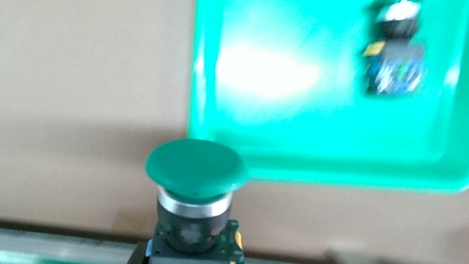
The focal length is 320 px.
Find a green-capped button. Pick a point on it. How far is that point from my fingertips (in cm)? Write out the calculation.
Where the fingertips would meet: pixel (190, 262), depth ≈ 16.4 cm
Green-capped button: pixel (199, 170), depth ≈ 12.0 cm
Ahead = object depth - fingertip depth = 12.0 - 16.4 = -4.4 cm
Right of the fingertips ≈ 0.6 cm
Down from the fingertips ≈ -5.1 cm
Total distance = √(ahead² + right² + down²) = √((-4.4)² + 0.6² + (-5.1)²) = 6.8 cm
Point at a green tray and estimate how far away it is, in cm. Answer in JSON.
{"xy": [284, 31], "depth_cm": 27.1}
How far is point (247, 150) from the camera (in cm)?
28.4
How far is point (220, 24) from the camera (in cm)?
26.9
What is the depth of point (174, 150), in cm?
13.2
